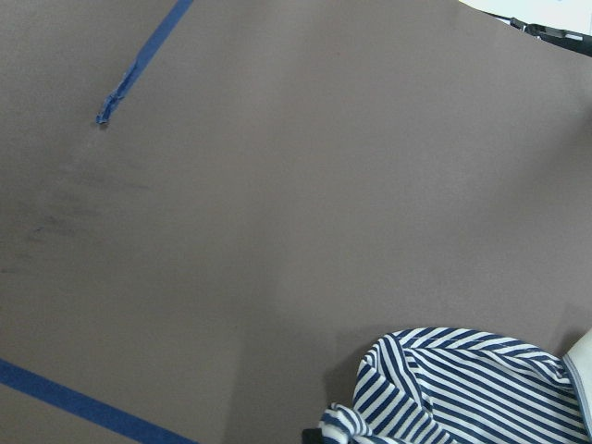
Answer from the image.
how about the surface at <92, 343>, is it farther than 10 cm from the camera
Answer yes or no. Yes
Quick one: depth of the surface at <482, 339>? Around 27 cm
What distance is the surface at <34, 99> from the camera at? Around 27 cm
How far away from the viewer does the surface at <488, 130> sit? Around 34 cm
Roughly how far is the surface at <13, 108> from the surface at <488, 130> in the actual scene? Around 33 cm
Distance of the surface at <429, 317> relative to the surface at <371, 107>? Around 16 cm
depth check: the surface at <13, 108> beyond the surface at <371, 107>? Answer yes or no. No
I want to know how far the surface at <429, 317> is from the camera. Around 27 cm
